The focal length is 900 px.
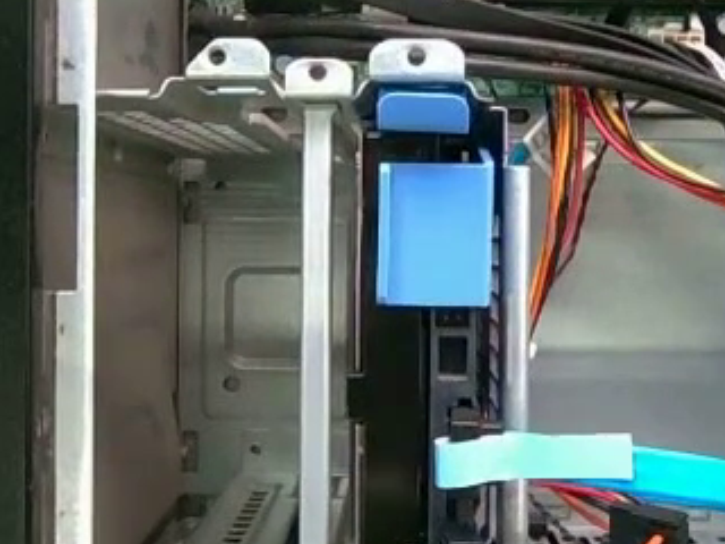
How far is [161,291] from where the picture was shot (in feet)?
0.969

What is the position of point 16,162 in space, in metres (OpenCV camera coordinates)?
(-0.056, -0.018, 0.148)

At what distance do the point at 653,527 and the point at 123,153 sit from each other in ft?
0.538

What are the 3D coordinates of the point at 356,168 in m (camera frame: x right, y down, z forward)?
(-0.001, -0.020, 0.172)

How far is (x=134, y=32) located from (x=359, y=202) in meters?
0.114

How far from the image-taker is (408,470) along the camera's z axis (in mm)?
169

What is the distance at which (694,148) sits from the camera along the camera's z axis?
311mm

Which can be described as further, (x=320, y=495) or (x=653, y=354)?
(x=653, y=354)

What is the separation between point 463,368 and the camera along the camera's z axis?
168mm

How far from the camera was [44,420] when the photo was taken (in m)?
0.154

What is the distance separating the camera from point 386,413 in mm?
168

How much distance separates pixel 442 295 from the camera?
6.37 inches

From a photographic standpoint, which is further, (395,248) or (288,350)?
(288,350)

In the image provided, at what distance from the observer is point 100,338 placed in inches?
9.06

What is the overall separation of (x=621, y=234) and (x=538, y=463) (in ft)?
0.585

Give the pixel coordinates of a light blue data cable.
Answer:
[596, 470]

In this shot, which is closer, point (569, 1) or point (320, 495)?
point (320, 495)

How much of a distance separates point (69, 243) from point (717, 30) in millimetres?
222

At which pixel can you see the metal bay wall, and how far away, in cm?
(236,338), 32.0 cm
